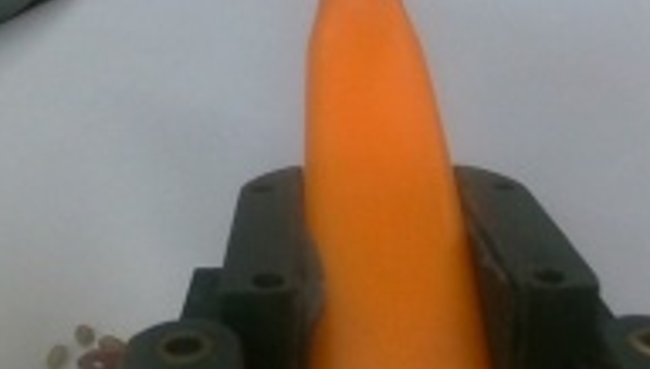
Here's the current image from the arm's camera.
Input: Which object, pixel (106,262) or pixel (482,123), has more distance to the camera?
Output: pixel (482,123)
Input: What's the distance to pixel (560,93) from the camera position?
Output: 24.1 centimetres
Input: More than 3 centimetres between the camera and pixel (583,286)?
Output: yes
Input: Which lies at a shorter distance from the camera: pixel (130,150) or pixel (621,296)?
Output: pixel (621,296)
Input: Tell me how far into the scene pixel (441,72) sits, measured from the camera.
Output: 25.0 centimetres
